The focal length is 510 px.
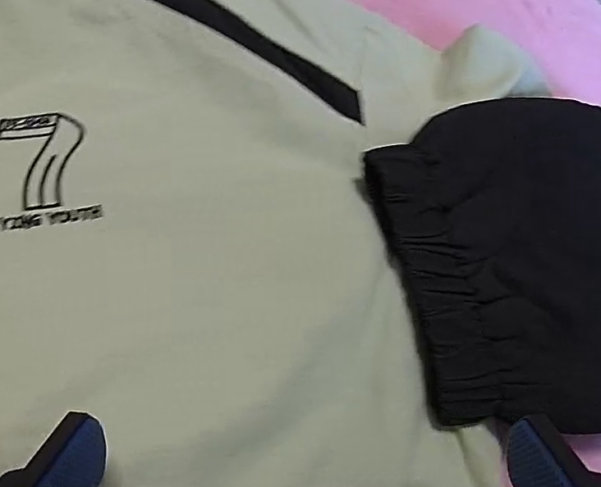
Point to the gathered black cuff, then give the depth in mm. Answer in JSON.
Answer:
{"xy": [435, 281], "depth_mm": 177}

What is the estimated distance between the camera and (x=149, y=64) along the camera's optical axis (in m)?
0.205

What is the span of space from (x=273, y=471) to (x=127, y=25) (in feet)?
0.650

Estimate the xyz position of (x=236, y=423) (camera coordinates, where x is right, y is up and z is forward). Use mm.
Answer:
(-20, -55, 147)

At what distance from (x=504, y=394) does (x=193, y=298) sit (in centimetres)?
11.4

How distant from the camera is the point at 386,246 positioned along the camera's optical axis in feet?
0.617

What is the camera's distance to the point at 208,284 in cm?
16.7

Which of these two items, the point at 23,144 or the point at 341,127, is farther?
the point at 341,127

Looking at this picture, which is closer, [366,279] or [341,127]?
[366,279]

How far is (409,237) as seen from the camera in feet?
0.597

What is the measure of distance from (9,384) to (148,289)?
55 millimetres

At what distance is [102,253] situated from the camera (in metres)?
0.162

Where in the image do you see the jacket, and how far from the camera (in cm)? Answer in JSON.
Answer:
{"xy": [156, 248], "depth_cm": 16.8}

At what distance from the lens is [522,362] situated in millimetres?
171

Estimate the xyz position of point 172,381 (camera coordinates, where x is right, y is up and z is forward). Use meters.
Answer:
(-0.040, -0.042, 0.148)

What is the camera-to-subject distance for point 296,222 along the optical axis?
0.610 feet

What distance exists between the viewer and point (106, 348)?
0.147 metres

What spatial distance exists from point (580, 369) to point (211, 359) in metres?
0.144

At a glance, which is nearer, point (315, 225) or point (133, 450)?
point (133, 450)
